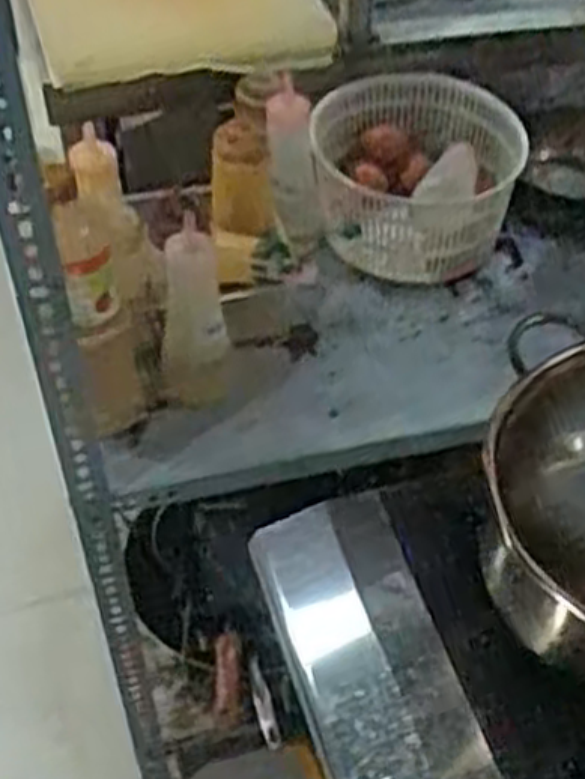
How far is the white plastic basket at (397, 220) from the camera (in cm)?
118.1
